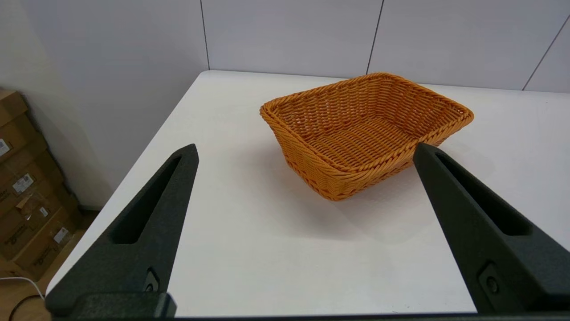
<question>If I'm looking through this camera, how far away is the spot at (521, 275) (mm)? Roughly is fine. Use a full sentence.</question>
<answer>The depth at the spot at (521, 275) is 66 mm.</answer>
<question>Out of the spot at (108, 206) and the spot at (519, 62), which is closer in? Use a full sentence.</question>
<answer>Comparing the spot at (108, 206) and the spot at (519, 62), the smaller distance from the camera belongs to the spot at (108, 206).</answer>
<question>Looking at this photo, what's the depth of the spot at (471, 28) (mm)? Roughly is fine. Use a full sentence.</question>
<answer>The spot at (471, 28) appears at a camera distance of 616 mm.</answer>
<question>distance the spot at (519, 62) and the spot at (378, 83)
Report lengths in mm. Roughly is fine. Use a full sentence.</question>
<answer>The distance separating the spot at (519, 62) and the spot at (378, 83) is roughly 411 mm.</answer>
